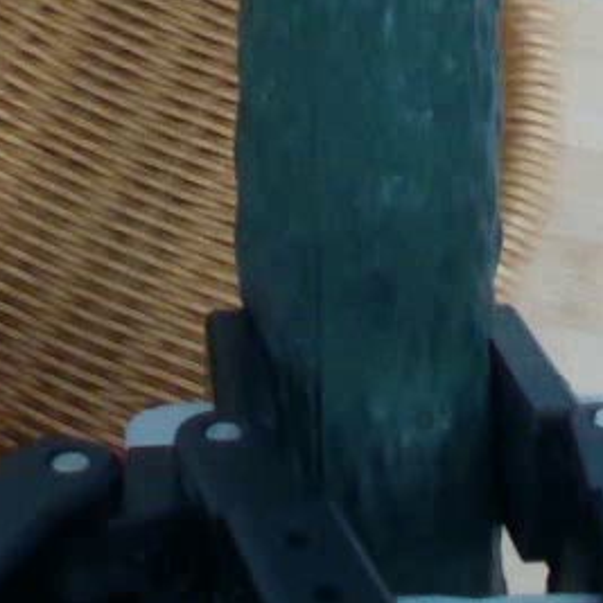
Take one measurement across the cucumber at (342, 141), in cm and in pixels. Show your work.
Actual size ≈ 3.3 cm
Endpoints: (238, 141), (497, 141)
Apparent size = 497 − 238 = 259 px
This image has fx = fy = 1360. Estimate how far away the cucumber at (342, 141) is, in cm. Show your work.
Depth = focal length × actual size ÷ apparent size = 1360 × 3.3 ÷ 259 = 17.3 cm
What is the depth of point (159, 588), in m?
0.146
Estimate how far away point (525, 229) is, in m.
0.286
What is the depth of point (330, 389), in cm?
16.5
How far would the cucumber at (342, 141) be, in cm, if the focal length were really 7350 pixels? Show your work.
Depth = focal length × actual size ÷ apparent size = 7350 × 3.3 ÷ 259 = 93.6 cm
